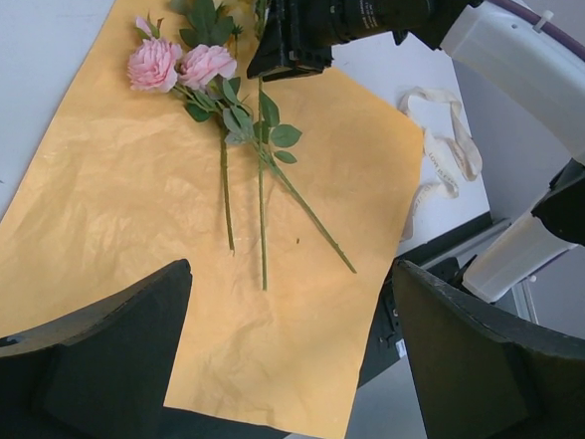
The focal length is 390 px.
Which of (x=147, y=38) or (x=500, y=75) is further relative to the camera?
(x=147, y=38)

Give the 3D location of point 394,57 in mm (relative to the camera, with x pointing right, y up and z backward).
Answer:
(190, 301, -723)

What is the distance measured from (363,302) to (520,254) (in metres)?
0.25

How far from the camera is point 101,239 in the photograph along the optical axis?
0.46 meters

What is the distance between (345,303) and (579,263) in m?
0.51

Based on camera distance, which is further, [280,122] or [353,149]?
[353,149]

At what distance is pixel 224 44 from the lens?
0.52 metres

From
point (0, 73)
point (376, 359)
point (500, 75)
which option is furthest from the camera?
point (376, 359)

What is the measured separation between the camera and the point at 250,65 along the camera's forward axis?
20.25 inches

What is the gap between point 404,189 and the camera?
2.295ft

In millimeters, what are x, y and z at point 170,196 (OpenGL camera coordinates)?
(-156, 29, -500)

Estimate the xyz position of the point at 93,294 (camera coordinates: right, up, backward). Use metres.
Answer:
(-0.230, -0.086, -0.447)

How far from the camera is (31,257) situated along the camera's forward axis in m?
0.42

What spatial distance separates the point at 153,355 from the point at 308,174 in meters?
0.51

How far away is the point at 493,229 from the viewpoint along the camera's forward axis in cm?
83.9

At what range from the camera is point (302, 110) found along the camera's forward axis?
2.008ft

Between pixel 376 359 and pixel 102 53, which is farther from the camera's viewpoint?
pixel 376 359

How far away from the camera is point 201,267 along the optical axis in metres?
0.51

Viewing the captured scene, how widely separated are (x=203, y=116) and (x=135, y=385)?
0.47 metres

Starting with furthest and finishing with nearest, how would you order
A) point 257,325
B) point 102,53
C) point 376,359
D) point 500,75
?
point 376,359, point 257,325, point 102,53, point 500,75

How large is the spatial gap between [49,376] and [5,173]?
45.0 centimetres

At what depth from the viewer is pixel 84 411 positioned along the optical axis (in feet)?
0.25

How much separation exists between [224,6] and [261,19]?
0.166 feet
